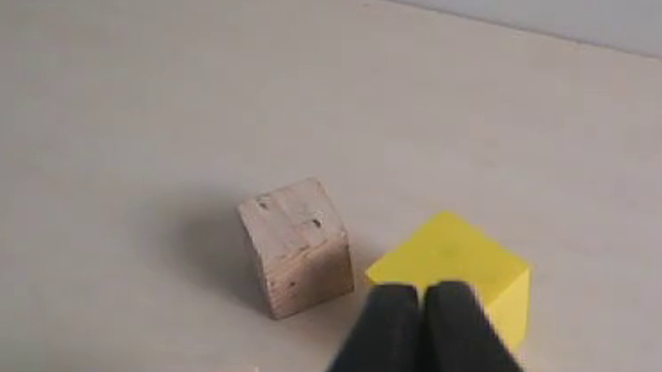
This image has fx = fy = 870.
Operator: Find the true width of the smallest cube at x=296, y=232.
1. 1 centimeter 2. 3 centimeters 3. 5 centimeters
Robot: 3. 5 centimeters
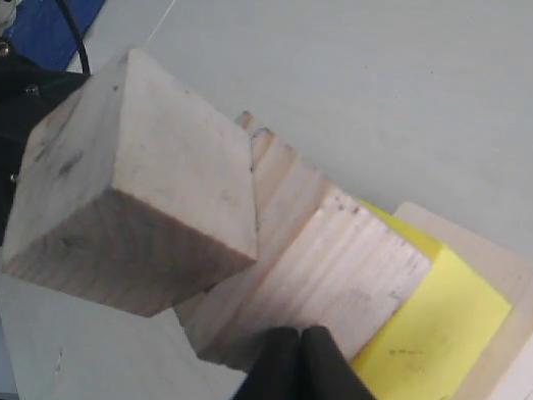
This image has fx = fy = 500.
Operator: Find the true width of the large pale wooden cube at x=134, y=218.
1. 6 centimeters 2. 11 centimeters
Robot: 1. 6 centimeters
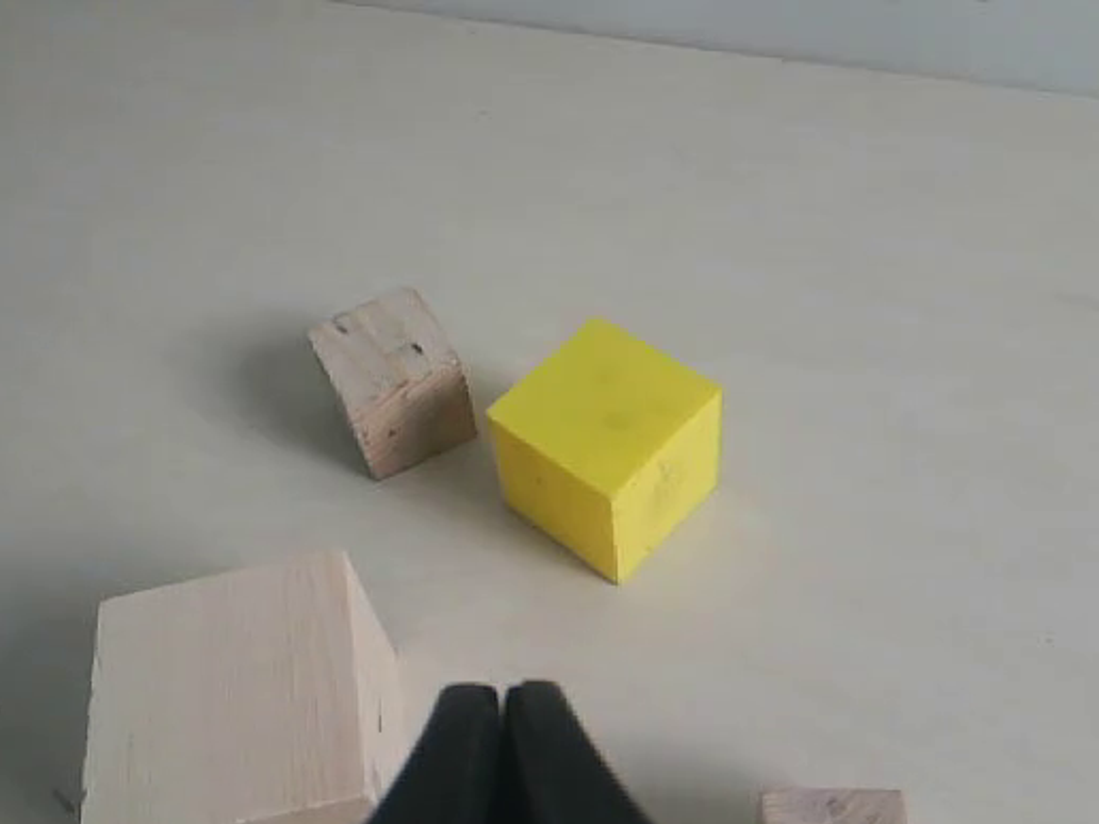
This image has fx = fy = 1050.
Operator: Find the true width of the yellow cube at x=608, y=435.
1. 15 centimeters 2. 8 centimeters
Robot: 2. 8 centimeters
